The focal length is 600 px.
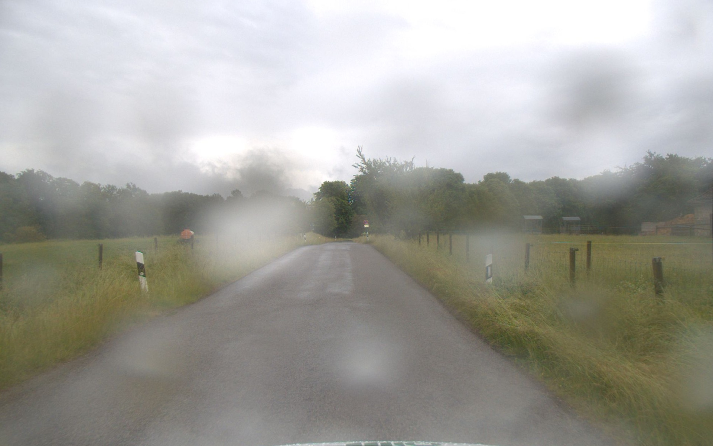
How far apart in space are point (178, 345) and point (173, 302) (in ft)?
13.3

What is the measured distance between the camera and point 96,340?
313 inches

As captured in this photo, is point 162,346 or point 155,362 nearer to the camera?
point 155,362

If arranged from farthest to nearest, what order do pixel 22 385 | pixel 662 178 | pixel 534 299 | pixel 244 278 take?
pixel 662 178 > pixel 244 278 > pixel 534 299 > pixel 22 385

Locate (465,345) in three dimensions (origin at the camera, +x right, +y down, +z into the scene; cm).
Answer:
(133, 154, 769)

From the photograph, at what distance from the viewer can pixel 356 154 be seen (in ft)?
186

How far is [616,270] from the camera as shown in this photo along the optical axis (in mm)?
16693

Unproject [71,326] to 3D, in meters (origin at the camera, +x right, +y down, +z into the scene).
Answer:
(-3.85, 1.35, 7.92)

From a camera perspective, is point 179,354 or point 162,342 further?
point 162,342

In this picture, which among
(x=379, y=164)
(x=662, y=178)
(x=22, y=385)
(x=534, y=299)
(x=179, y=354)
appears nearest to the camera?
(x=22, y=385)

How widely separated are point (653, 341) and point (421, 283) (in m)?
10.2

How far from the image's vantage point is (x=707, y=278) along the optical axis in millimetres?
16399

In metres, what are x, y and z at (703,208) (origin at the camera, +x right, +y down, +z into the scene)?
(31.22, -0.95, 54.96)

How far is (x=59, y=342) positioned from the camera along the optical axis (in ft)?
24.3

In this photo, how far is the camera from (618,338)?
290 inches

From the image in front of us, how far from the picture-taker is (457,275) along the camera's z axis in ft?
42.9

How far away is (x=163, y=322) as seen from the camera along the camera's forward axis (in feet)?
32.8

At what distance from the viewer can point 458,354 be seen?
24.1 ft

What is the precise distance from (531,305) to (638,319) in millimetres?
1982

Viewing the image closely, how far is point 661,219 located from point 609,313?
6653 centimetres

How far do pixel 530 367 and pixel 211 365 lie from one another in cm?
367

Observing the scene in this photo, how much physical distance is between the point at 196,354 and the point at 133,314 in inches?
114
